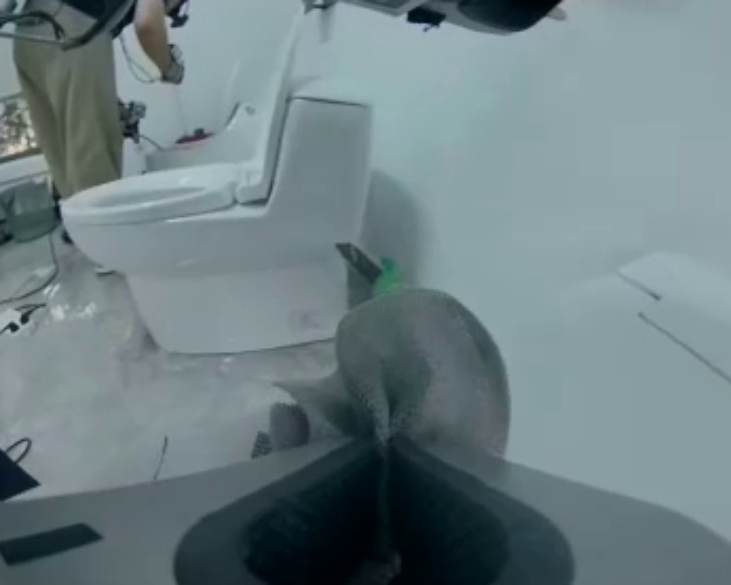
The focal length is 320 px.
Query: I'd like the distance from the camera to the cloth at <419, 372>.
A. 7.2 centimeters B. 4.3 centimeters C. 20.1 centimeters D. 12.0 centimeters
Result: D
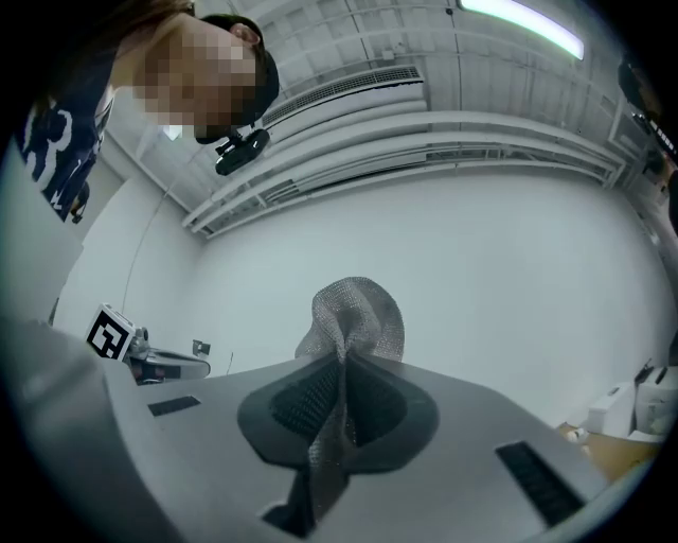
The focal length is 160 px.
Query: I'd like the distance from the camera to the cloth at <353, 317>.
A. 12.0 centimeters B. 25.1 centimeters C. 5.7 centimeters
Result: A
